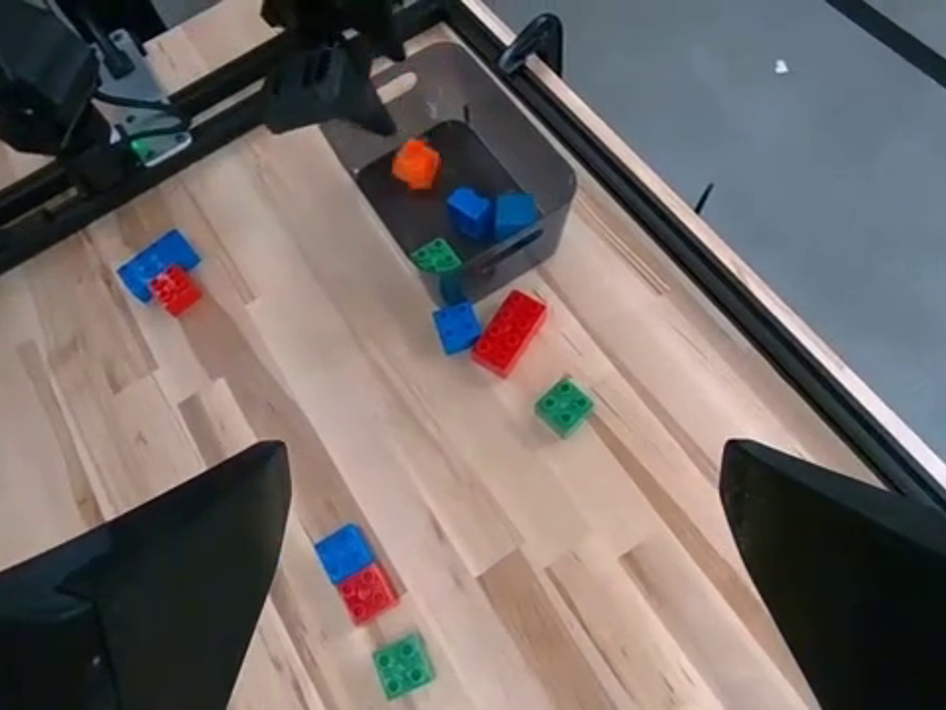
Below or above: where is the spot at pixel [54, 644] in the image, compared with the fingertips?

below

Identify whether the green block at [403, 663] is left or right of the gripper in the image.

left

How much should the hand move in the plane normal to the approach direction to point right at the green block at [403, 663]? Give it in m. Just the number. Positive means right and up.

[-0.044, -0.283]

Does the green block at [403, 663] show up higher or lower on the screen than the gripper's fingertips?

lower

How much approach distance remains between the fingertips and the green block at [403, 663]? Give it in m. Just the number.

0.230

